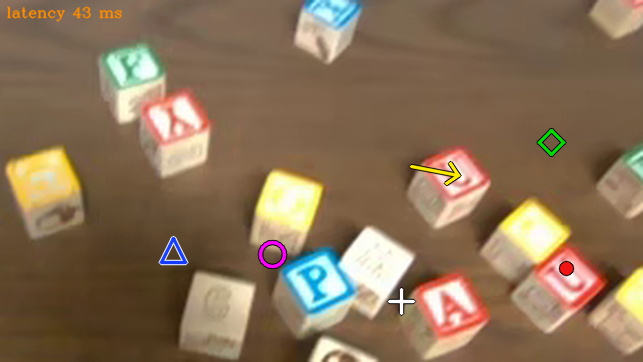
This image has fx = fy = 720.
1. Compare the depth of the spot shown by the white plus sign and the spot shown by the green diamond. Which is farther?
spot shown by the green diamond
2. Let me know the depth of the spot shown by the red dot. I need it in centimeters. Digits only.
38.9
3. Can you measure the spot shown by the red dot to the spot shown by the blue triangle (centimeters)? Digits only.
21.1
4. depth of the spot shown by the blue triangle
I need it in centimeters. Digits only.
38.2
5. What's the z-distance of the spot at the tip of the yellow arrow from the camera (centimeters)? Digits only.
41.2
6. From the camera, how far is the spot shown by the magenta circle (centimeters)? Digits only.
39.2
